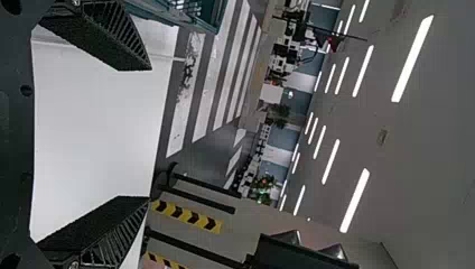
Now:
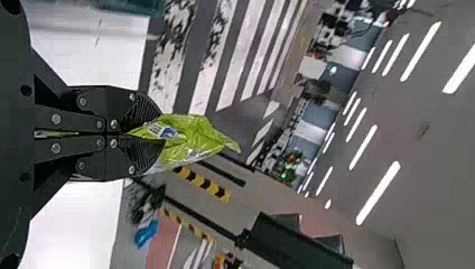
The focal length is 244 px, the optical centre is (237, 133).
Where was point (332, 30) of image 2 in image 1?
[284, 59]
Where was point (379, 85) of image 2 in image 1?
[334, 103]
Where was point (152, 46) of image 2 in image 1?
hidden
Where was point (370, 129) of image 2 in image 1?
[333, 144]
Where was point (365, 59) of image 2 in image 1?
[316, 83]
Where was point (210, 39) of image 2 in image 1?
[184, 72]
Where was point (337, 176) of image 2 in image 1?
[312, 193]
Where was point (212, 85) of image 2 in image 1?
[187, 116]
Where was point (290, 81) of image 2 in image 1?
[253, 107]
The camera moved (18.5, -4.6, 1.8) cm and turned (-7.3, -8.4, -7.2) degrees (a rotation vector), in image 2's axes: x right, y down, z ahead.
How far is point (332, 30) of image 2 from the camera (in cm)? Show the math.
In image 1: (284, 59)
Lens distortion: small
With the camera's turn undone = (284, 59) rotated by (7.3, 8.4, 7.2) degrees = (338, 29)
Disparity in x = 338 - 332 = 6 px, too small to triangulate
Estimated depth: about 807.4 cm
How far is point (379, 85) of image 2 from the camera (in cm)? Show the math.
In image 1: (334, 103)
Lens distortion: small
With the camera's turn undone = (334, 103) rotated by (7.3, 8.4, 7.2) degrees = (387, 83)
Disparity in x = 387 - 379 = 8 px, too small to triangulate
Estimated depth: about 742.3 cm
